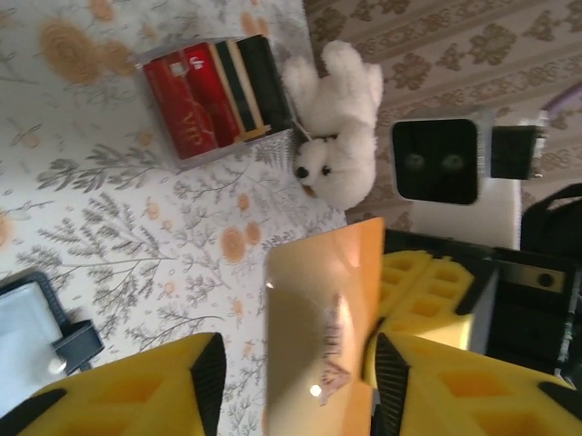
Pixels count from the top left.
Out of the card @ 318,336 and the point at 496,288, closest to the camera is the card @ 318,336.
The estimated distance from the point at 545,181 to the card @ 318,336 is 62.4 centimetres.
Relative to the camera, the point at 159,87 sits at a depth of 31.0 centimetres.
